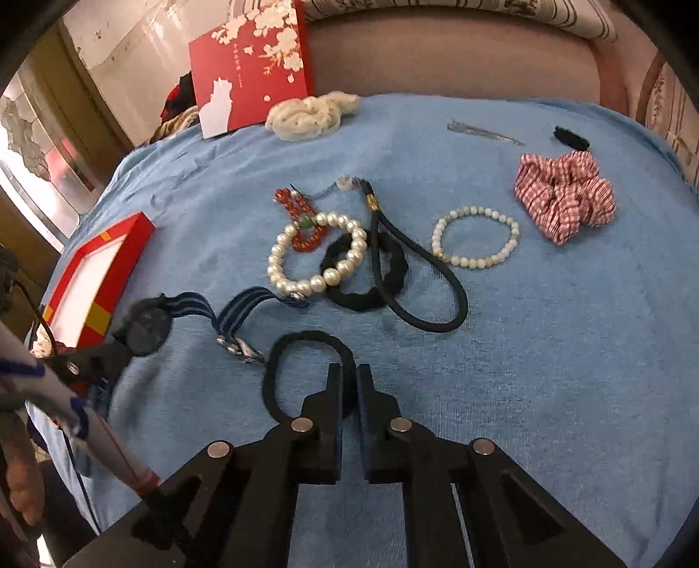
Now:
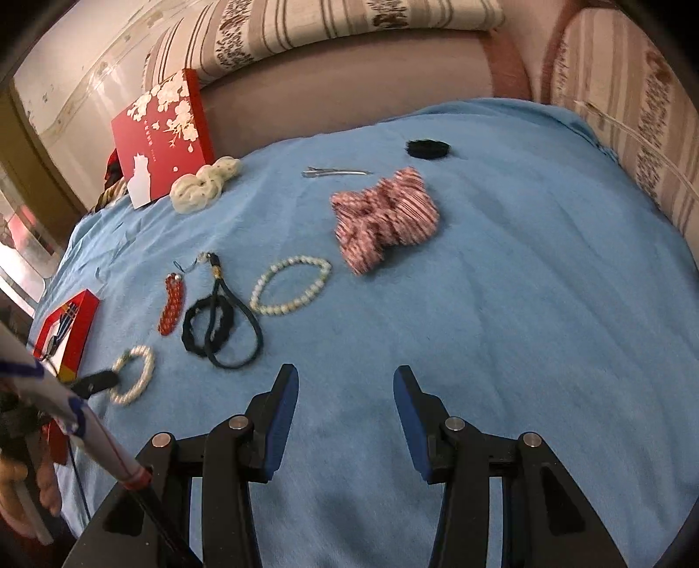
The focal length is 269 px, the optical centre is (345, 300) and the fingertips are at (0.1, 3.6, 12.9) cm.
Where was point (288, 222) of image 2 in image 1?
[452, 168]
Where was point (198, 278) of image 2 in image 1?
[337, 208]
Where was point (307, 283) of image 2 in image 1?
[499, 239]
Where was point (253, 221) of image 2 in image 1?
[404, 157]
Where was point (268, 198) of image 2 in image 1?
[414, 139]
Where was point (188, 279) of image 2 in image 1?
[317, 208]
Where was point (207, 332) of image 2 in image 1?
[373, 276]
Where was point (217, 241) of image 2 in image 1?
[363, 168]
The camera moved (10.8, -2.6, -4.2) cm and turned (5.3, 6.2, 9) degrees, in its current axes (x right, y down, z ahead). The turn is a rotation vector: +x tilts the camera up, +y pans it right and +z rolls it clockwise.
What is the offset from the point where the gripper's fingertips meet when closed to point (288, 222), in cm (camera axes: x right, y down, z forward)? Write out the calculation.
In image 1: (452, 168)
Lens distortion: too large to triangulate
Depth: about 25.4 cm
Right of the camera: about -5.6 cm
Down from the camera: about -7.8 cm
From the fingertips = (right, down, depth) - fingertips = (-5.6, -7.8, 25.4) - (0.1, 3.6, 12.9) = (-5.7, -11.4, 12.5) cm
Is that point where the fingertips would close? no
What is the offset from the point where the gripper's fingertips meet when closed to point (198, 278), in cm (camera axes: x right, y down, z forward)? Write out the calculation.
In image 1: (337, 208)
Lens distortion: too large to triangulate
Depth: about 23.8 cm
Right of the camera: about -14.6 cm
Down from the camera: about -2.3 cm
From the fingertips = (right, down, depth) - fingertips = (-14.6, -2.3, 23.8) - (0.1, 3.6, 12.9) = (-14.7, -5.9, 10.9) cm
Is that point where the fingertips would close? no
